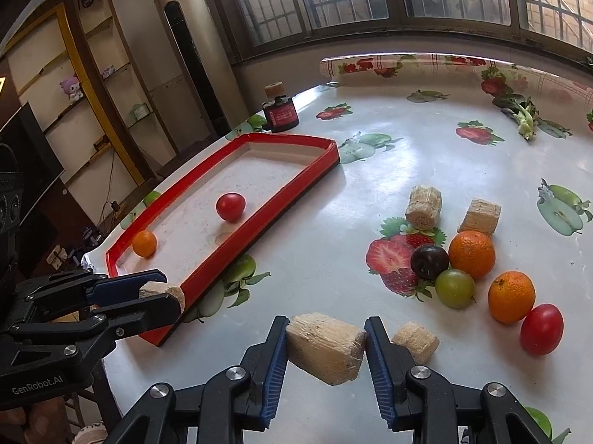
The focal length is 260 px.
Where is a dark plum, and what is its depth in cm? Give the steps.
Position in the image: (429, 262)
Endpoints: (415, 275), (442, 247)
Apparent span = sqrt((442 - 415)^2 + (275 - 247)^2) = 39 px
True span: about 2.8 cm
Distance = focal length * true span / apparent span = 260 * 2.8 / 39 = 18.7 cm
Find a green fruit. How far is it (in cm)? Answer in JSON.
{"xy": [454, 287], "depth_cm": 15.6}
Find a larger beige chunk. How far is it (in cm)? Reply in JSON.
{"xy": [325, 348], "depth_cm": 10.2}
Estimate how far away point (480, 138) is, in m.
0.298
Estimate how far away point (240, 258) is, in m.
0.247
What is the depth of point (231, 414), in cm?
6.1
